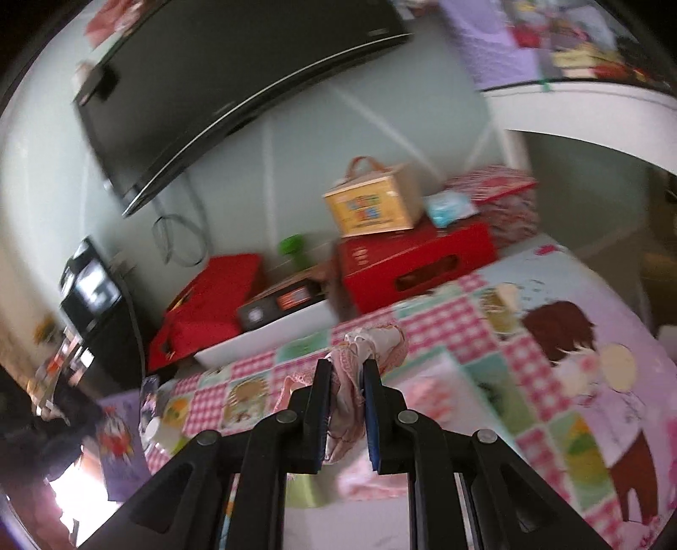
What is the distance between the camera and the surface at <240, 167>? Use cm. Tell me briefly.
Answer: The depth of the surface at <240, 167> is 63.2 centimetres.
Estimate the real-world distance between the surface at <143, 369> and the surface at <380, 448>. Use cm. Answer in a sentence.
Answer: The distance from the surface at <143, 369> to the surface at <380, 448> is 92.8 centimetres.
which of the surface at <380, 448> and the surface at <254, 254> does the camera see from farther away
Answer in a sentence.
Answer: As for the surface at <380, 448> and the surface at <254, 254>, the farther away is the surface at <254, 254>.
